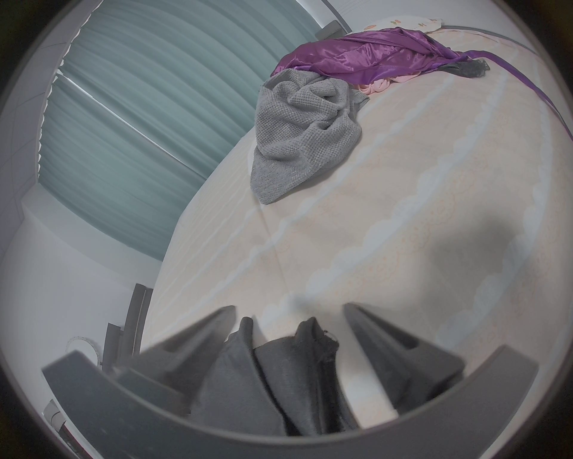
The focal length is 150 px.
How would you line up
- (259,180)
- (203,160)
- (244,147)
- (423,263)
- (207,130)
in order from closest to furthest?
(423,263) < (259,180) < (244,147) < (207,130) < (203,160)

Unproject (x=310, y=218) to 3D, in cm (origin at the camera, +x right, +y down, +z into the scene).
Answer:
(2.4, -1.1, 15.3)

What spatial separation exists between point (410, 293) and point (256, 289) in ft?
0.451

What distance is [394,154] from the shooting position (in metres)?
0.118

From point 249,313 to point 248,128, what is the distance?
4.645 ft

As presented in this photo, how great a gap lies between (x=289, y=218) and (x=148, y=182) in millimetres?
1842

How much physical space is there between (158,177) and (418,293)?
1.881 m

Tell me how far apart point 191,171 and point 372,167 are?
63.07 inches

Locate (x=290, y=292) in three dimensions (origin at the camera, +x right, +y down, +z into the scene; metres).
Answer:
(0.004, 0.054, 0.128)

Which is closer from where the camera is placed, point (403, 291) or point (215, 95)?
point (403, 291)

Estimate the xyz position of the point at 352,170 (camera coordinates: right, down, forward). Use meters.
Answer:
(0.068, -0.060, 0.144)

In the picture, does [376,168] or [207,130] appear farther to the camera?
[207,130]

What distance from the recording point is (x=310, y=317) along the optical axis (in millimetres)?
106

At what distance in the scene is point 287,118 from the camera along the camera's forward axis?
16.1 centimetres

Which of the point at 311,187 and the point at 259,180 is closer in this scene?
the point at 311,187

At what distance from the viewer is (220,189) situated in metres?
0.508

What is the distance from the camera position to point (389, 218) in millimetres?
100

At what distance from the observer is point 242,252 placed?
0.682 feet

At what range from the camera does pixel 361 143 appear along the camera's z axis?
0.505 feet

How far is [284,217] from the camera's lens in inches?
7.13

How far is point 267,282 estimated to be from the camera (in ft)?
0.498

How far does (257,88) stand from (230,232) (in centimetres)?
132.7

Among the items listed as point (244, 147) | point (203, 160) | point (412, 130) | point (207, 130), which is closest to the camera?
point (412, 130)
